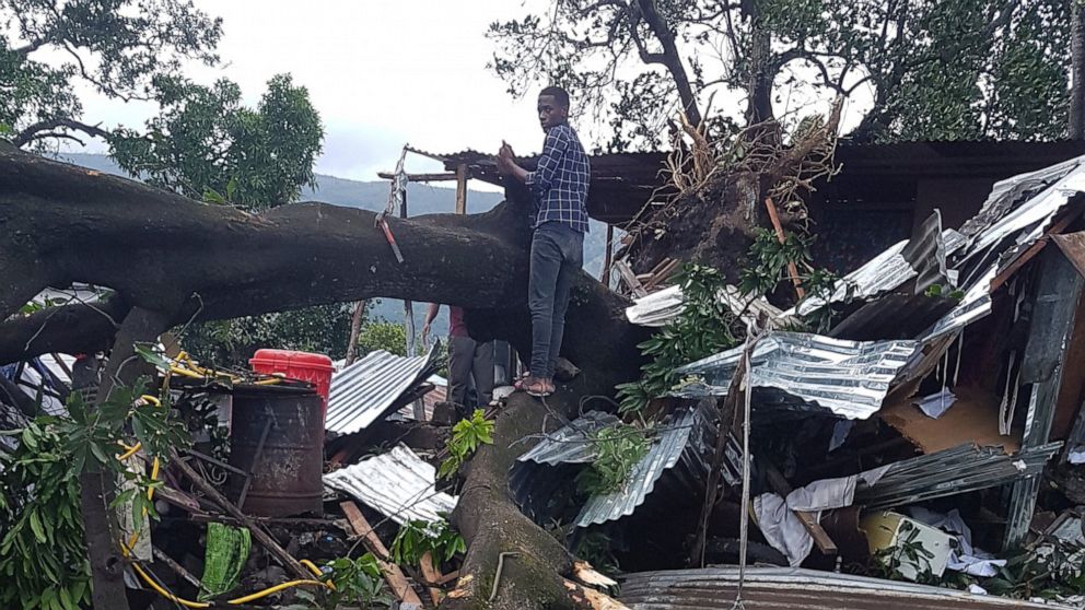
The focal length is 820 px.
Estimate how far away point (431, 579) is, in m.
4.340
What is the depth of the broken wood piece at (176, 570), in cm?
448.8
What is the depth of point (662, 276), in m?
7.707
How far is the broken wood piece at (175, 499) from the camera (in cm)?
470.3
